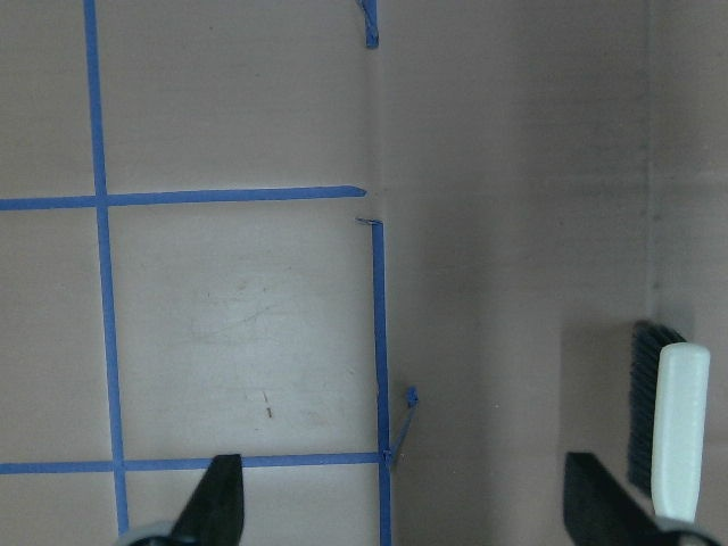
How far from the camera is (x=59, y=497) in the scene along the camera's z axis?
478 millimetres

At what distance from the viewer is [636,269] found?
0.465 m

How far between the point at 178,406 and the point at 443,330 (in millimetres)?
246

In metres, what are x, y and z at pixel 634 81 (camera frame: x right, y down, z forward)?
(0.230, -0.167, 0.453)

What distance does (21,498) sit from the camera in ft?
1.566

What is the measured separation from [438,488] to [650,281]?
10.38 inches

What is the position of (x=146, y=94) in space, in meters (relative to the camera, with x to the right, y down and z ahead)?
(-0.190, -0.155, 0.454)

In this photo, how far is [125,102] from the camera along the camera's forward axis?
0.454 meters

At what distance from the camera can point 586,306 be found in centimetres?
46.7

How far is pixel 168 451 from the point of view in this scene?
0.475 m

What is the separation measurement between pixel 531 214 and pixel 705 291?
0.170 metres

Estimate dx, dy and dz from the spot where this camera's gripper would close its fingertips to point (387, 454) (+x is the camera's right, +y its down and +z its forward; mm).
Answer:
(6, 104, 314)

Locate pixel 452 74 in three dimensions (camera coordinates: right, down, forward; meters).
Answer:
(0.073, -0.173, 0.453)

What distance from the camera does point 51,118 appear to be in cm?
45.5

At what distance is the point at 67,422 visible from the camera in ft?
1.552

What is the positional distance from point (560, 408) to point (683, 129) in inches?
10.51

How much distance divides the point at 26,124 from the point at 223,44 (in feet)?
0.606

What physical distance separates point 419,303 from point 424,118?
16.0 cm

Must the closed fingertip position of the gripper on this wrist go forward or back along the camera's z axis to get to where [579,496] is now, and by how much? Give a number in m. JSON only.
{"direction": "back", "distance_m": 0.025}

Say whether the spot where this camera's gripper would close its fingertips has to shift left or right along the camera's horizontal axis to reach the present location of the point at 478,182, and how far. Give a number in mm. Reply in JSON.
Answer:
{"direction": "right", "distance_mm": 85}

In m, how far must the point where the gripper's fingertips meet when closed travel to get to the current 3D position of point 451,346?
0.315

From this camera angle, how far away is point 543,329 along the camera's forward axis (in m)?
0.468
